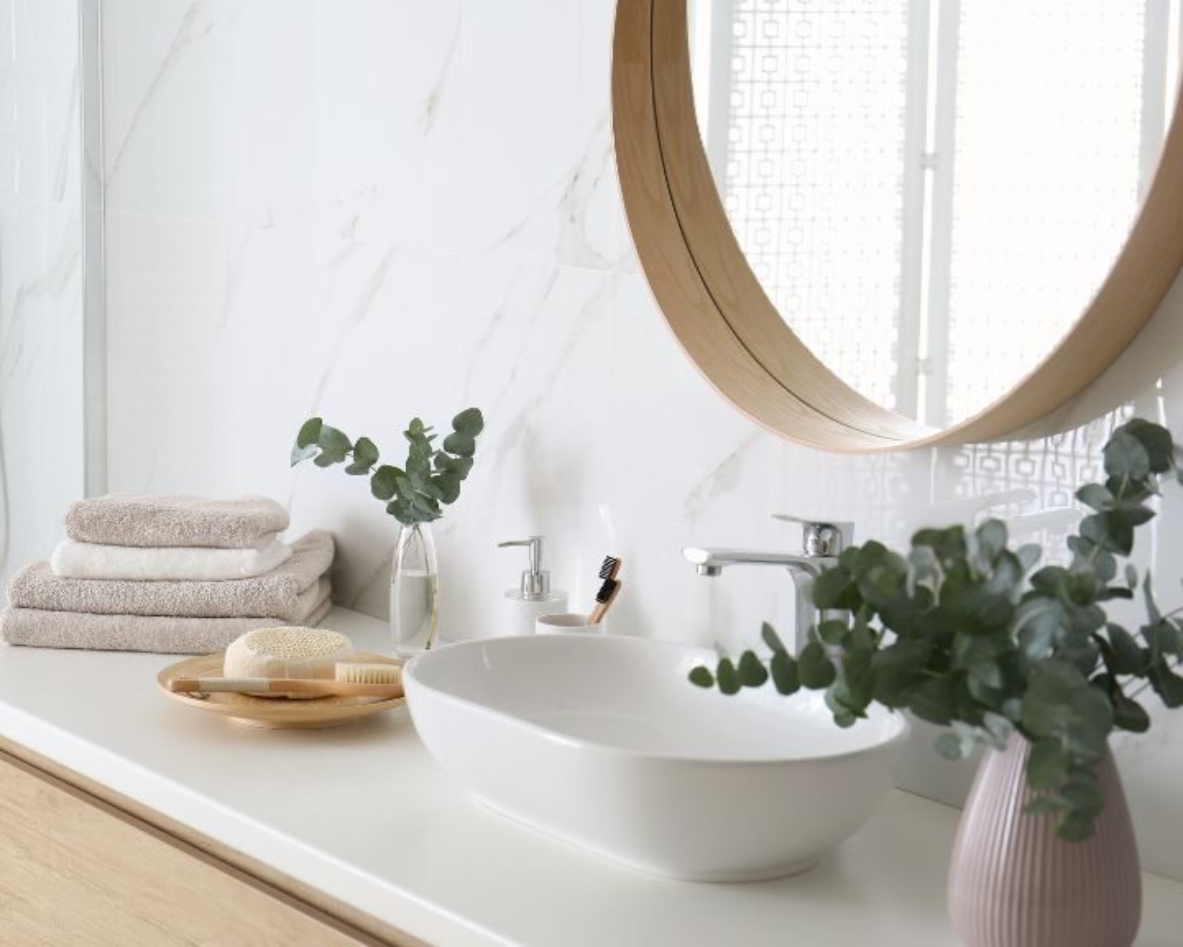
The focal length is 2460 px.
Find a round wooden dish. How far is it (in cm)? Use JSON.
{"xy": [275, 704], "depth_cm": 241.4}
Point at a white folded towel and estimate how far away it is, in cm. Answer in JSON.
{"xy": [166, 561], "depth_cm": 268.3}
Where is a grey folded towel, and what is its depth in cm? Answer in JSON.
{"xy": [186, 595], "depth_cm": 266.4}
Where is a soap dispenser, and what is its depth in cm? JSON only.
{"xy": [531, 592], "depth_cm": 254.9}
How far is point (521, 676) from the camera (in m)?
2.363
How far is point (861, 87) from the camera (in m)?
2.249
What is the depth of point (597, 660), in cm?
237.6
